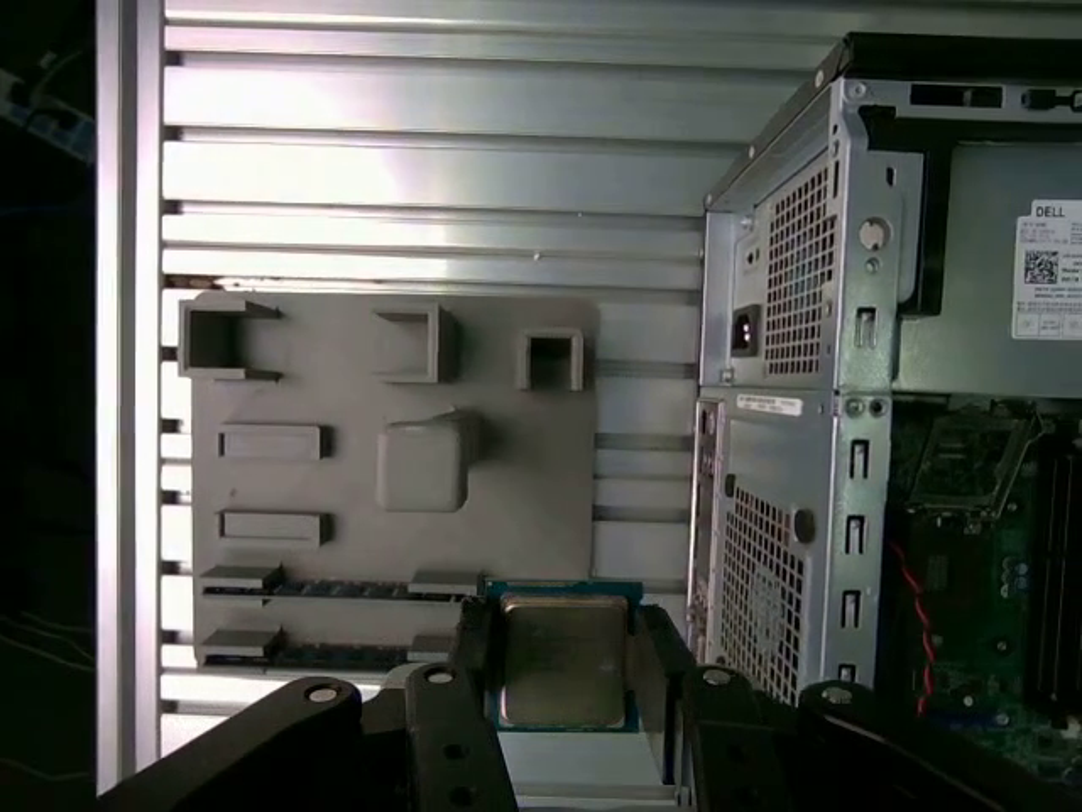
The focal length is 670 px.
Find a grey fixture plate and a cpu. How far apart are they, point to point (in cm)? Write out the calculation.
Grey fixture plate: at (337, 508), depth ≈ 36.2 cm
Cpu: at (563, 655), depth ≈ 15.7 cm
Offset in the image plane ≈ 11.5 cm
Depth offset = 36.2 - 15.7 = 20.5 cm
Straight-line distance = √(offset in the image plane² + depth offset²) = √(11.5² + 20.5²) = 23.5 cm
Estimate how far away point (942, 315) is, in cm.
20.5
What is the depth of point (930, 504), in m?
0.346
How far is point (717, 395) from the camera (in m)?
0.321
